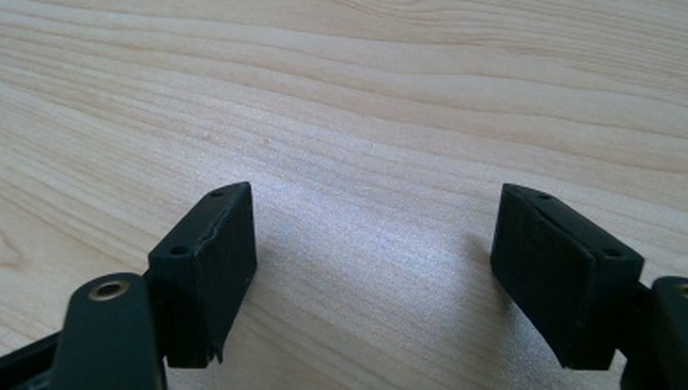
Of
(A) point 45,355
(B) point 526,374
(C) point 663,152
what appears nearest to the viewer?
(A) point 45,355

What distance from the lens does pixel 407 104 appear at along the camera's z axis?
0.132 m

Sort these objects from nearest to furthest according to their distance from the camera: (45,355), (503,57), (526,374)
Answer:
(45,355)
(526,374)
(503,57)

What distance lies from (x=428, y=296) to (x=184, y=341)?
60 millimetres

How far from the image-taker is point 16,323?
0.097 metres

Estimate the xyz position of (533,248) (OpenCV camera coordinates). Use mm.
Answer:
(37, 10, 76)

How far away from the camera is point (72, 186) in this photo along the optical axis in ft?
0.381

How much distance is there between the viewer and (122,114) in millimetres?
130

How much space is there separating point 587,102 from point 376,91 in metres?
0.072

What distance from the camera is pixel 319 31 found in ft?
0.492

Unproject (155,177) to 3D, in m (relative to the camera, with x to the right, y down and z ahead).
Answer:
(-0.057, -0.005, 0.117)

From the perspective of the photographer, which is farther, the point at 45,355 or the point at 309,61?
the point at 309,61

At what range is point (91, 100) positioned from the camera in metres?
0.133

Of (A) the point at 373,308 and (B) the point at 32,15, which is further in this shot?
(B) the point at 32,15

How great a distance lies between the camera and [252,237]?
0.096m

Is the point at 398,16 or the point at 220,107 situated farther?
the point at 398,16

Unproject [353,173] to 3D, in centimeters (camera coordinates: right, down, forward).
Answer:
(0.3, -0.7, 11.8)

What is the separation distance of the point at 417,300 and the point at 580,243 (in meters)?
0.045

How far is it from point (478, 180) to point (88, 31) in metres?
0.156

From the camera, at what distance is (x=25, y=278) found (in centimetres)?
10.2

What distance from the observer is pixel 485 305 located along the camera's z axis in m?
0.099

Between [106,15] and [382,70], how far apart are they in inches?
4.48

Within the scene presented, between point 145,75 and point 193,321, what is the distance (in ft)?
0.354
